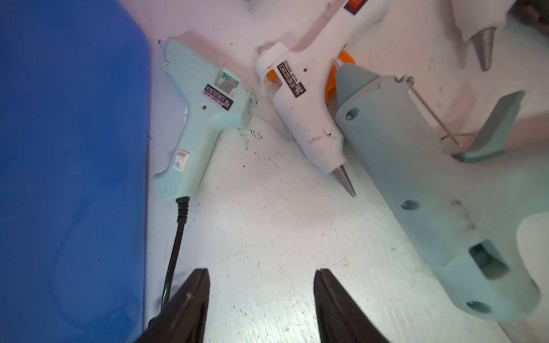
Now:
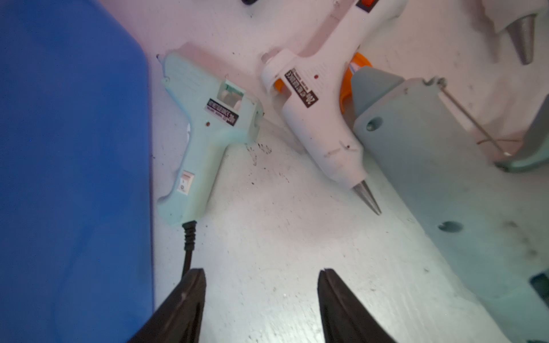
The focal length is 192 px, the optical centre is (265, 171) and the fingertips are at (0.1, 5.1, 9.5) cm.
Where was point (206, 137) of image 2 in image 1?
[202, 120]
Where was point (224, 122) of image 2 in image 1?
[219, 106]
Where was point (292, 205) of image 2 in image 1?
[279, 187]
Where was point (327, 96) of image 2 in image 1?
[314, 88]
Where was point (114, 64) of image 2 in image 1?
[118, 46]
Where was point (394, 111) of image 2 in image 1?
[369, 102]
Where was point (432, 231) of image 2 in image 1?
[397, 211]
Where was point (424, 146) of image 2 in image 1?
[392, 134]
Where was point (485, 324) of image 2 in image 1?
[439, 296]
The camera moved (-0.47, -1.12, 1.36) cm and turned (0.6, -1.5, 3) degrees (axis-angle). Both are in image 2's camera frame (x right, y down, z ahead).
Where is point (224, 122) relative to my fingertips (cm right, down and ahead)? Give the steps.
In image 1: (219, 106)
Lens distortion: small, but non-square pixels can throw off triangulation
Estimated depth ≈ 14.7 cm
Right of the camera ≈ -3.1 cm
Down from the camera ≈ -3.5 cm
From the fingertips = (right, down, depth) - fingertips = (-3.1, -3.5, 14.7) - (0.1, 5.1, 9.5) = (-3.2, -8.6, 5.2) cm
Between the fingers? no
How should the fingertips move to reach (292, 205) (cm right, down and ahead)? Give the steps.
In image 1: (279, 187)
Lens distortion: small, but non-square pixels can throw off triangulation
Estimated depth ≈ 15.5 cm
Right of the camera = (x - centre x) * depth / focal length = (292 - 265) * 15.5 / 192 = 2.2 cm
Down from the camera = (y - centre y) * depth / focal length = (205 - 171) * 15.5 / 192 = 2.7 cm
From the fingertips = (right, down, depth) - fingertips = (2.2, 2.7, 15.5) - (0.1, 5.1, 9.5) = (2.1, -2.4, 6.0) cm
Between the fingers? no
